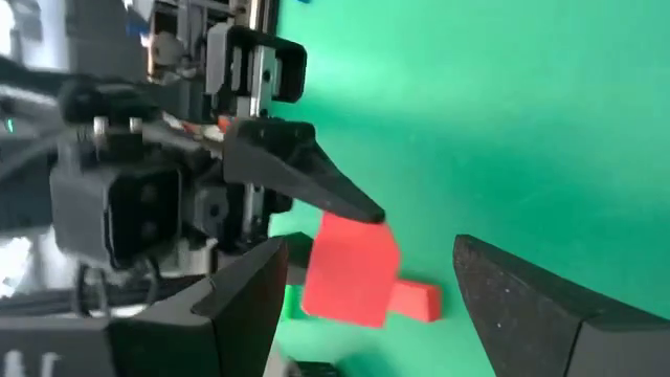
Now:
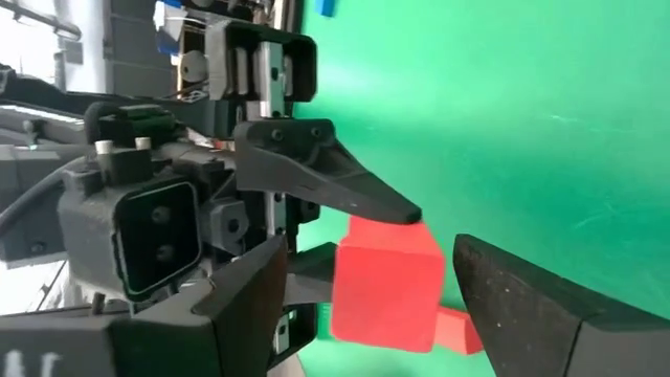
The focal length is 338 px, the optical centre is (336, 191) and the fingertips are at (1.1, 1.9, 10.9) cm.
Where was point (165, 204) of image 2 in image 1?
[154, 185]
